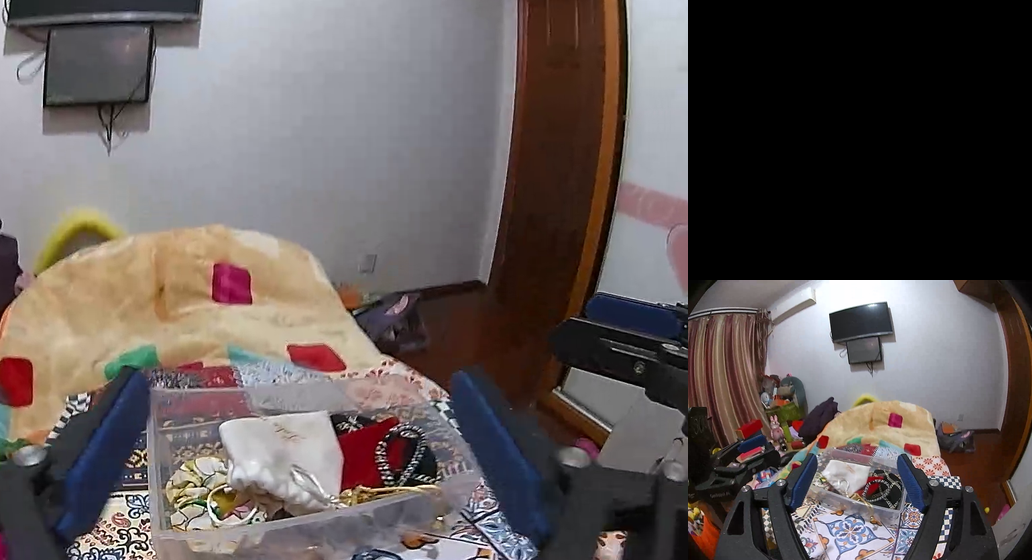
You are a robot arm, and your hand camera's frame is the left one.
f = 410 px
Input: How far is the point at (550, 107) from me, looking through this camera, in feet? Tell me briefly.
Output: About 6.2 ft.
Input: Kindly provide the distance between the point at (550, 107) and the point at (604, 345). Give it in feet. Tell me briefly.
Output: ~7.4 ft
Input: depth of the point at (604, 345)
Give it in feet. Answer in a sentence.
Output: It's 0.4 ft away.
